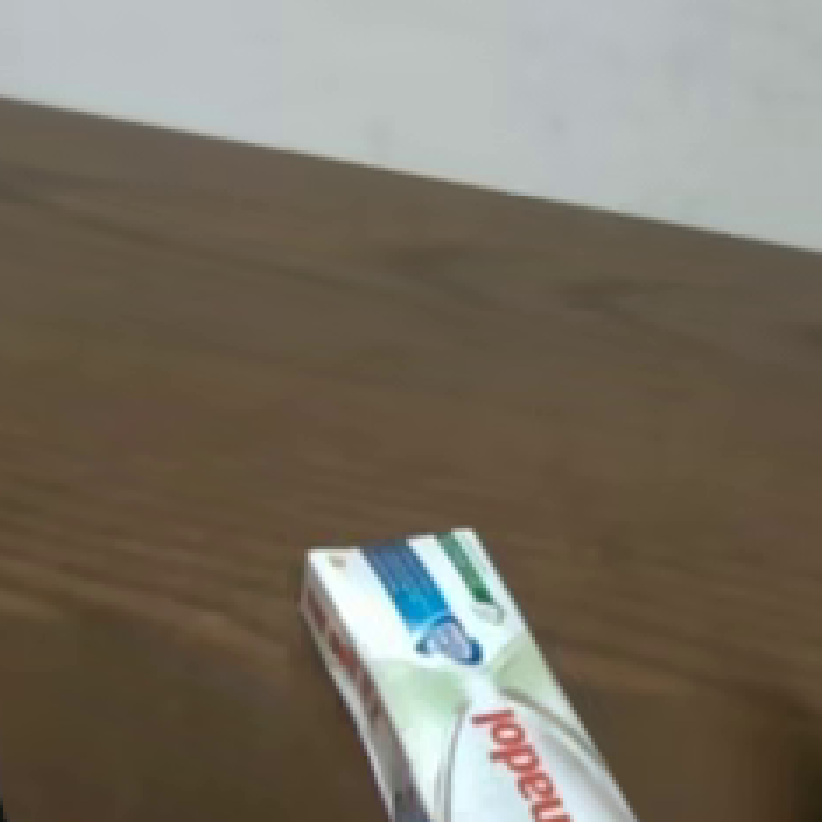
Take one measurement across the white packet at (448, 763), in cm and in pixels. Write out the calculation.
Actual size: about 5.1 cm
Endpoints: (378, 791), (574, 714)
Size in pixels = sqrt((574 - 378)^2 + (791 - 714)^2) = 211 px
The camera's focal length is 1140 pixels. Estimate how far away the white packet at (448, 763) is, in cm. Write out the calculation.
Distance = focal length * actual size / size in pixels = 1140 * 5.1 / 211 = 27.6 cm
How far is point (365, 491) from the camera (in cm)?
39.1
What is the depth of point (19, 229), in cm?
49.7
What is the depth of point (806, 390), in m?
0.51
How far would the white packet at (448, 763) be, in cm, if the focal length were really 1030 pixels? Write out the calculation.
Distance = focal length * actual size / size in pixels = 1030 * 5.1 / 211 = 24.9 cm
